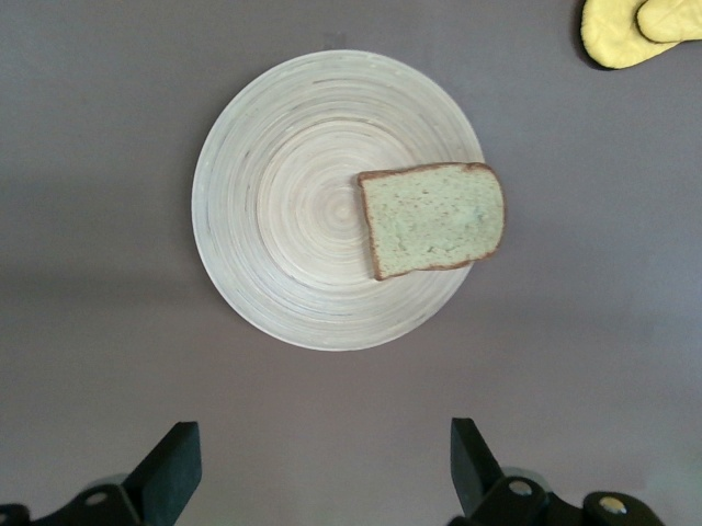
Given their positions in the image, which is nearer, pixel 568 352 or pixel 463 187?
pixel 463 187

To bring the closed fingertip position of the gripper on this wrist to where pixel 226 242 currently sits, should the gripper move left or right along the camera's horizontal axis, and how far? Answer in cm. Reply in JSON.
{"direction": "left", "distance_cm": 11.8}

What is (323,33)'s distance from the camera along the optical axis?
41.2 cm

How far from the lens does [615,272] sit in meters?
0.56

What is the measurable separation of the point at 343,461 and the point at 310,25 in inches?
20.35

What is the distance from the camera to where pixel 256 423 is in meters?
0.52

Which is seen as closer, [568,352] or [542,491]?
[542,491]

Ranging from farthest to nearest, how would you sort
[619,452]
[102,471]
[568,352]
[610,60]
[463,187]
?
[619,452], [568,352], [102,471], [610,60], [463,187]

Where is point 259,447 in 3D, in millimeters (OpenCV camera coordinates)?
(-119, 225, 529)

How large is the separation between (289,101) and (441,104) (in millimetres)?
149

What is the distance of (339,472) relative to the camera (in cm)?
56.7

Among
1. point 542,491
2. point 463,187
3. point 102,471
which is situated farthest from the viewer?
point 102,471

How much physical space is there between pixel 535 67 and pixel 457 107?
0.394ft

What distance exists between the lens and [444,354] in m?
0.55

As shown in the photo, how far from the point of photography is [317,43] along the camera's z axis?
413 millimetres

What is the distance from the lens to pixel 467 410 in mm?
581

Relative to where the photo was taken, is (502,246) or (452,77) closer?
(452,77)

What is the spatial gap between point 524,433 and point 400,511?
21.2cm

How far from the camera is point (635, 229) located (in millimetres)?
549

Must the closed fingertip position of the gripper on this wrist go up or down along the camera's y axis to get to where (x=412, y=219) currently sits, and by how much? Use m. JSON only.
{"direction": "up", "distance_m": 0.112}

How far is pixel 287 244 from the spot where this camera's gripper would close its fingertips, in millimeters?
307

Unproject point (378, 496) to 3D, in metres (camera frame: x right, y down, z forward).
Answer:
(0.034, 0.322, 0.593)

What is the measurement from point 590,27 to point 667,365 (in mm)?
497

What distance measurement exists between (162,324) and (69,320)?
9.0cm

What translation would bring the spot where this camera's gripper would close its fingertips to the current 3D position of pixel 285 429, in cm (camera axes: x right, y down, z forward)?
(-7.5, 13.9, 36.5)

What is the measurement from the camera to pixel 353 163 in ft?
1.45

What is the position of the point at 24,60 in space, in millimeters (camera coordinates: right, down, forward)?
(-284, -179, 364)
